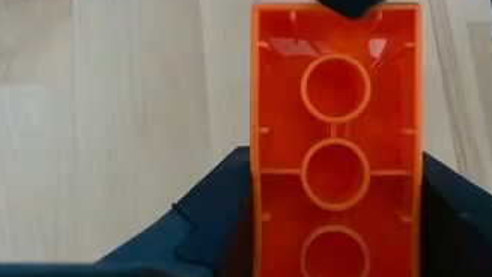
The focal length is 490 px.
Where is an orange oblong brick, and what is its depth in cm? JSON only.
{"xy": [337, 76], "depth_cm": 9.4}
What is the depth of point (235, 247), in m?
0.072
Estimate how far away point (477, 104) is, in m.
0.492
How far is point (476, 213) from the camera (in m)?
0.074
